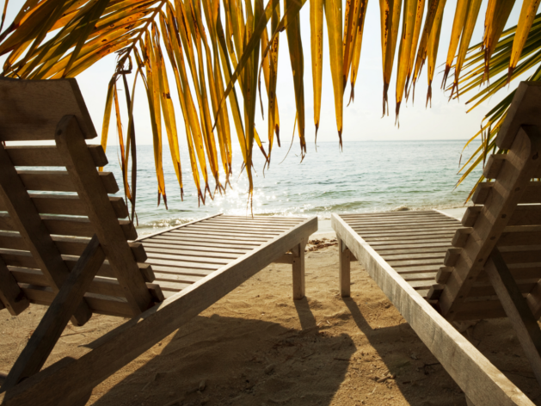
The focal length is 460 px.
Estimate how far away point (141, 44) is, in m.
1.07
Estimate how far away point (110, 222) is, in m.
1.22
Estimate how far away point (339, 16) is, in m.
0.78
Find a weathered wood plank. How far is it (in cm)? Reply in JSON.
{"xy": [138, 335], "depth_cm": 129.8}
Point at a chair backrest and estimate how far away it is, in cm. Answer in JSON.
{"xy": [29, 183], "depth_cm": 126.0}
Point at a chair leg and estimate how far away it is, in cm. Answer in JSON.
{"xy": [57, 315], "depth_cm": 117.2}
